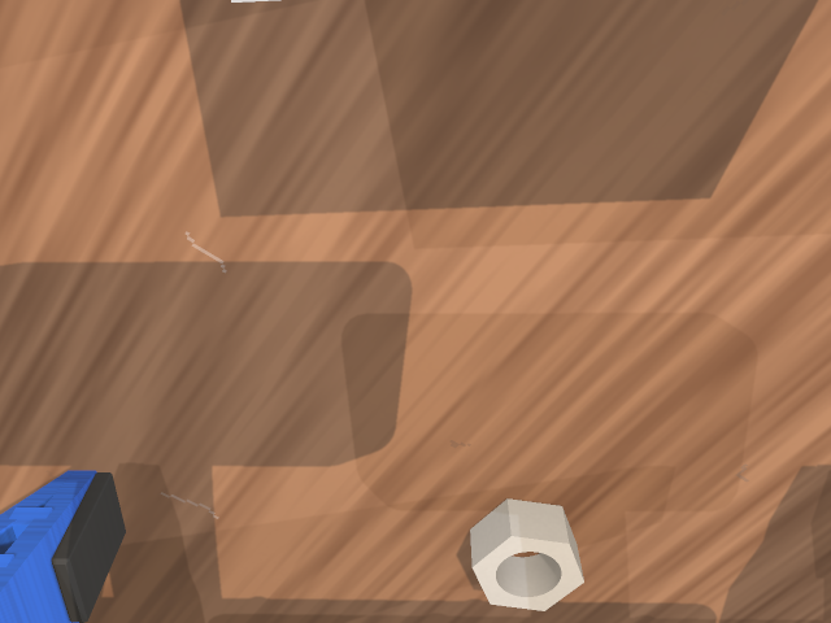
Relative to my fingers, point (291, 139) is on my left.
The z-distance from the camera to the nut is 5 inches.
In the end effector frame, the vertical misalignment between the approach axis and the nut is 1 inch down.
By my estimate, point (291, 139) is 4 inches from the camera.
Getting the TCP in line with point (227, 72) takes 1 inch to the left and 2 inches up.
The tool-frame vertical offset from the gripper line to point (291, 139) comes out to 2 inches up.
